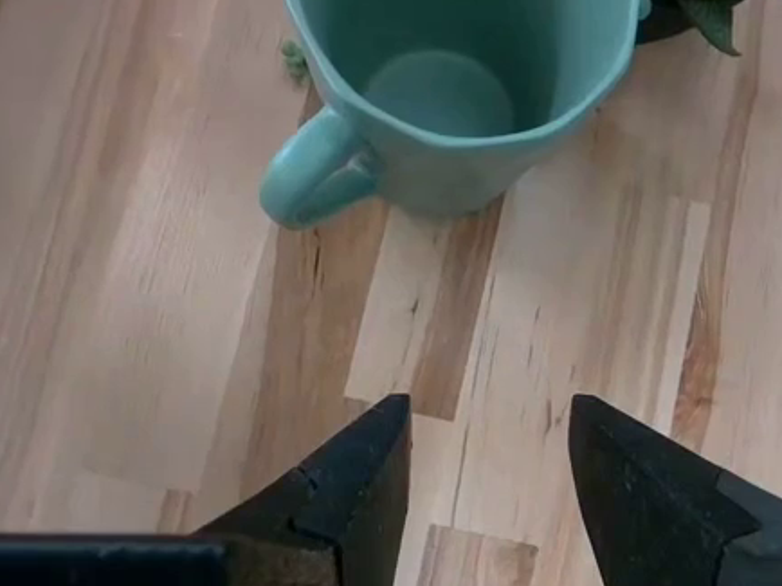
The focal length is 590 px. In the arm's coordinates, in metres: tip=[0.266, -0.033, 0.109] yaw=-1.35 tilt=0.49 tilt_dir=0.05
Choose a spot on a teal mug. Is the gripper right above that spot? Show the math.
Teal mug: pixel (442, 82)
Where the gripper would land: (445, 411)
Gap right in the image ≈ -0.001 m
Gap up in the image ≈ 0.132 m
Image right, in the arm's axes = (cos(yaw), sin(yaw)) = (cos(-1.35), sin(-1.35)) = (0.219, -0.976)
Image up, in the arm's axes = (-sin(yaw), cos(yaw)) = (0.976, 0.219)
Move = gap right × image right + gap up × image up = -0.001 × (0.219, -0.976) + 0.132 × (0.976, 0.219) = (0.129, 0.030) m
Goal = tip + move = (0.266, -0.033) + (0.129, 0.030) = (0.395, -0.003) m
Distance to move = √(0.129² + 0.030²) = 0.132 m
Lined up (within 0.02 m)? 0.132 ≥ 0.02, so no
